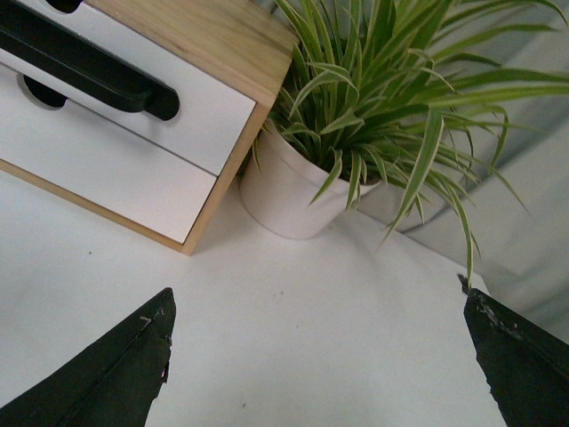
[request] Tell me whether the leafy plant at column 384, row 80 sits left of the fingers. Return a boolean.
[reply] false
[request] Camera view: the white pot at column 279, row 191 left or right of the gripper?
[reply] left
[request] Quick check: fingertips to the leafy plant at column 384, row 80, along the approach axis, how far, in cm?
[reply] 27.9 cm
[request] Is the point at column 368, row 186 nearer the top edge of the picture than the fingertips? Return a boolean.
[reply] true
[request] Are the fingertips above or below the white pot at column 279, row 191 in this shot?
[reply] below
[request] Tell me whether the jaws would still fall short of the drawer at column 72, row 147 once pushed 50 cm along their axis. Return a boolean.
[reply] false
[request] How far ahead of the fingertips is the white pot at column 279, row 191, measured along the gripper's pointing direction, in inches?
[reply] 12.8 in
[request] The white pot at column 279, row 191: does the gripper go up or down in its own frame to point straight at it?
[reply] down
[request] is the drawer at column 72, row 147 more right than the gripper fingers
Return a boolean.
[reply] false
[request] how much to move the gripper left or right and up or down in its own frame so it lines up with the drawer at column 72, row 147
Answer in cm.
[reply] left: 20.3 cm / down: 3.5 cm
